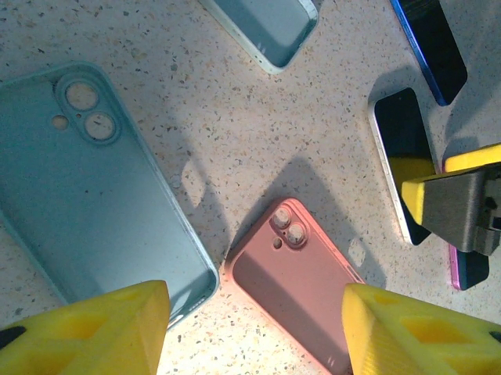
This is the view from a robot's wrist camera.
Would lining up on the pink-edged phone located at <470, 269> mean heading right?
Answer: Yes.
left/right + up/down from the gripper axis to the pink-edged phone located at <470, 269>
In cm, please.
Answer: 24.3 centimeters right, 16.5 centimeters down.
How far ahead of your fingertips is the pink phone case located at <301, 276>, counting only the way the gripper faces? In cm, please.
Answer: 10.5 centimeters.
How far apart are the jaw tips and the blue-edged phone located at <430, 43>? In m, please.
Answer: 0.356 meters.
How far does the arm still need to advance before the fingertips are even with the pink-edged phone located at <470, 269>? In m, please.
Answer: 0.197 meters.
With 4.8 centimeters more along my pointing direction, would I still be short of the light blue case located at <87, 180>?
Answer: Yes.
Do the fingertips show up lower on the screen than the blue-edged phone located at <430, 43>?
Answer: Yes.
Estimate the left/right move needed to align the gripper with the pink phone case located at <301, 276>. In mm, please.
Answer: 35 millimeters right.
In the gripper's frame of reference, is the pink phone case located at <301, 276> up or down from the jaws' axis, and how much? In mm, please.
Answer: 90 millimeters down.
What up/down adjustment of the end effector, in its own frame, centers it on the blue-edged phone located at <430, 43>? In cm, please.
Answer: 6.3 centimeters up.
